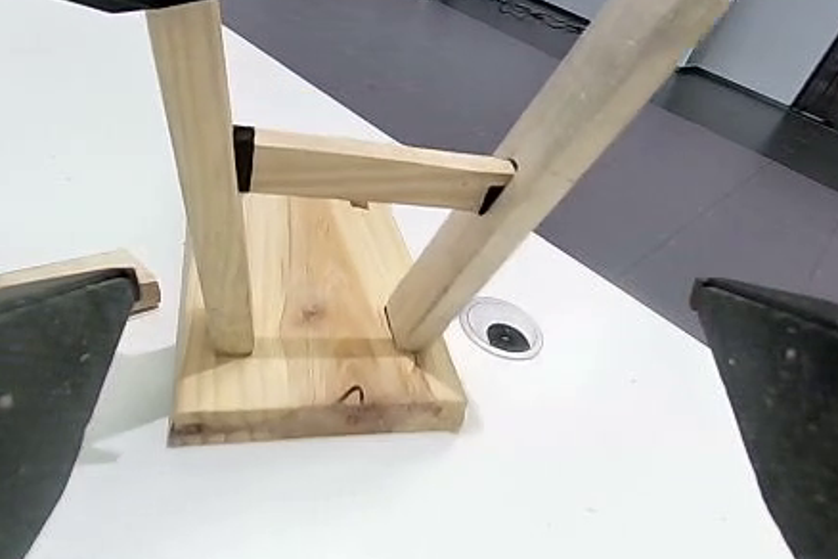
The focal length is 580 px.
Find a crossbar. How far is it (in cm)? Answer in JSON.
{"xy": [366, 173], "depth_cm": 22.7}
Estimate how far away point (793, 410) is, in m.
0.072
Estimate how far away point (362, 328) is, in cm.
31.4
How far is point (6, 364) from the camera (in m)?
0.065
